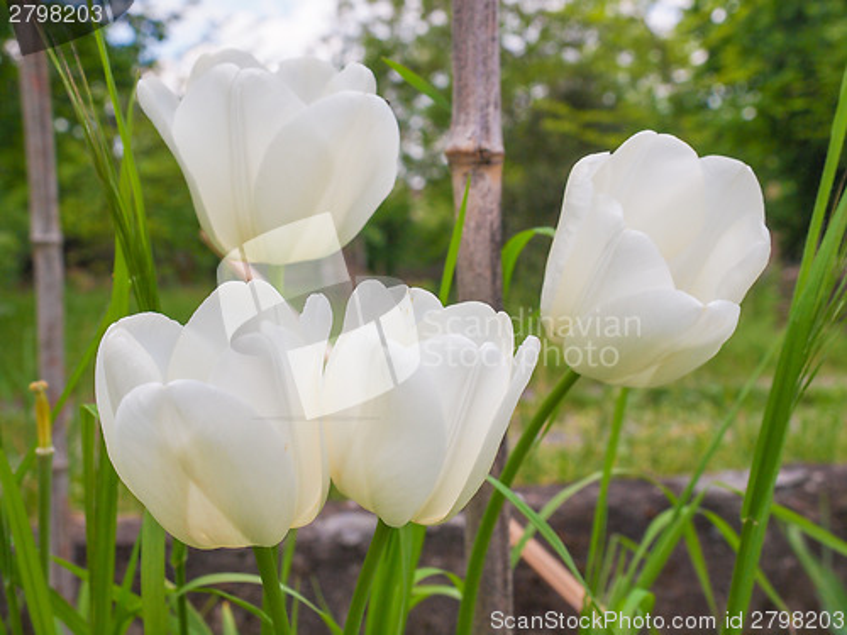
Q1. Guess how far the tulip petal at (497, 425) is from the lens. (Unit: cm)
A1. It's about 29.7 cm away.

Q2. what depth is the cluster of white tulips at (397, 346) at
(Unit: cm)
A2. About 28.9 cm from the camera.

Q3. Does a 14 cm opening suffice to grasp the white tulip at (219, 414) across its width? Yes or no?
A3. Yes

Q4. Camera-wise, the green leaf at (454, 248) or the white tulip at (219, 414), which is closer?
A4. The closer one is the white tulip.

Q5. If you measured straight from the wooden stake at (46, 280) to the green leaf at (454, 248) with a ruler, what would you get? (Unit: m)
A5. Approximately 0.279 m.

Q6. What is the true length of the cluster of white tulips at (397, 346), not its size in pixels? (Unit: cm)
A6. 17.1 cm, roughly.

